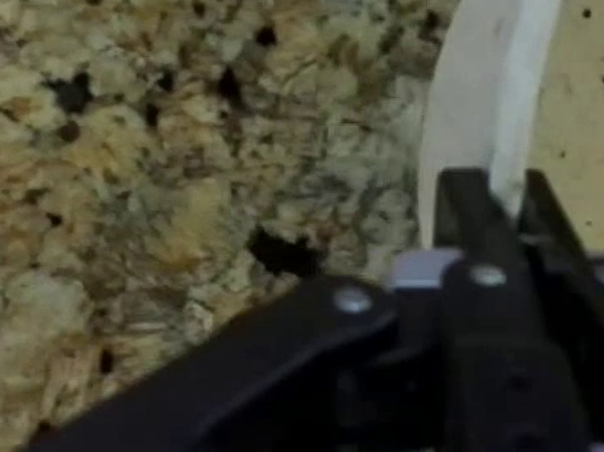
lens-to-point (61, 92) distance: 25.4 cm.
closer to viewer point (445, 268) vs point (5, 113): Point (445, 268).
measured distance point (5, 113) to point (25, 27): 2.3 cm.
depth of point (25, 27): 24.5 cm.
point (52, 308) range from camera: 26.9 cm.
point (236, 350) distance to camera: 11.3 cm.
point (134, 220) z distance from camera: 27.4 cm.
